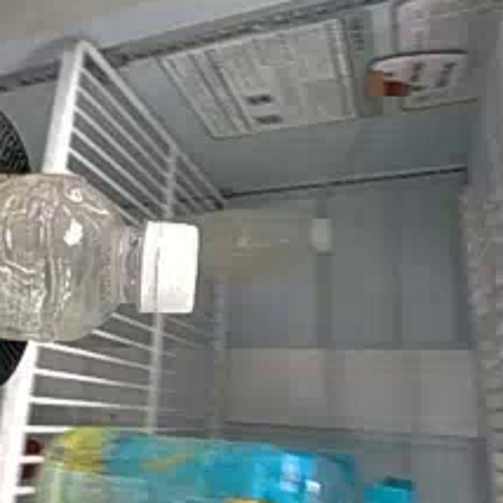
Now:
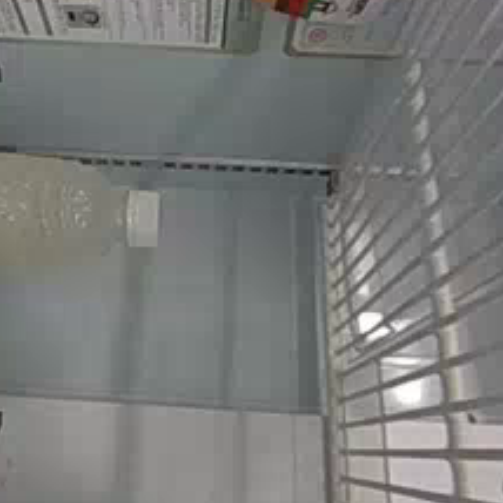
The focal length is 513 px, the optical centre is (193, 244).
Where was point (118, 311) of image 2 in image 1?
[316, 289]
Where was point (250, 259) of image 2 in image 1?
[408, 242]
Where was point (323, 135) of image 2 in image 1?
[448, 148]
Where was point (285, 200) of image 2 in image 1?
[432, 194]
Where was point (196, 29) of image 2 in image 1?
[339, 111]
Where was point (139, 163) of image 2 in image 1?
[317, 185]
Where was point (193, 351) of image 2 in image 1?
[372, 311]
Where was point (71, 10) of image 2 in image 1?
[262, 118]
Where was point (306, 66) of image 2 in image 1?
[418, 116]
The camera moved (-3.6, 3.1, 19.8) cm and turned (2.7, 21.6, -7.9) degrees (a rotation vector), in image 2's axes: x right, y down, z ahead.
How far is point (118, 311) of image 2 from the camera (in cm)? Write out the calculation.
Match in image 1: (316, 289)
Lens distortion: small
Without the rotation = (316, 289) rotated by (-2.7, -21.6, 7.9) degrees = (112, 316)
Disparity in x = 112 - 118 = -6 px, too small to triangulate
Estimated depth ≈ 40.8 cm
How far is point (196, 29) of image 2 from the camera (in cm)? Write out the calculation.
Match in image 1: (339, 111)
Lens distortion: small
Without the rotation = (339, 111) rotated by (-2.7, -21.6, 7.9) degrees = (156, 148)
Disparity in y = 148 - 29 = 119 px
Pixels from centre = 148 - 244 = -96 px
Depth = (focal length * move down - pixels from centre * move ahead) / disparity = (513 * 3.1 - (-96) * 19.8) / 119 = (1590.3 - (-1900.8)) / 119 = 3491.1 / 119 = 29.3 cm
